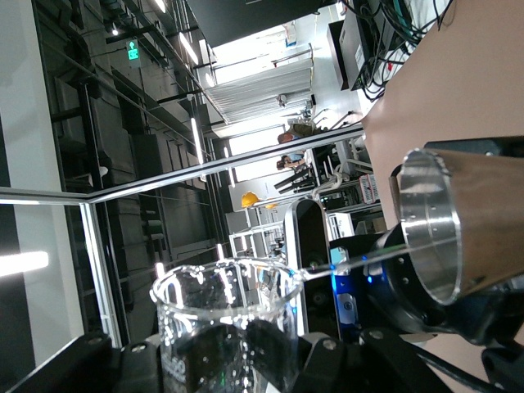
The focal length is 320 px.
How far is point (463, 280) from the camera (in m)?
0.130
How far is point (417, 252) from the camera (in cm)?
16.4
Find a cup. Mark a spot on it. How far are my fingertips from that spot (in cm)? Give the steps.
Where the fingertips would meet: pixel (243, 313), depth ≈ 16.4 cm
Cup: pixel (228, 310), depth ≈ 9.2 cm
Forward = object depth − fingertip depth = 9.2 − 16.4 = -7.2 cm
Right of the fingertips ≈ 0.0 cm
Down from the fingertips ≈ -2.7 cm
Distance = √(forward² + right² + down²) = √((-7.2)² + 0.0² + (-2.7)²) = 7.7 cm
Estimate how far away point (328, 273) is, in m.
0.190
